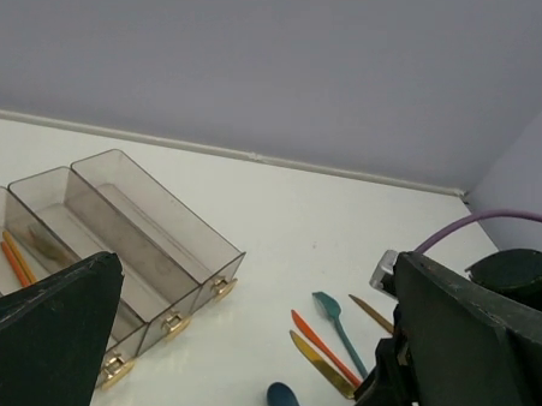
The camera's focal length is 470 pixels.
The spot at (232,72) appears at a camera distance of 29.6 inches.
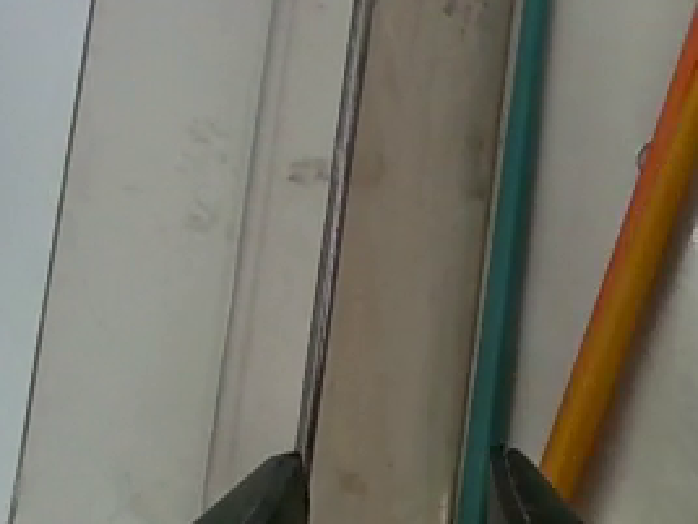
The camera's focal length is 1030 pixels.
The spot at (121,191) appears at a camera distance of 9.8 inches.
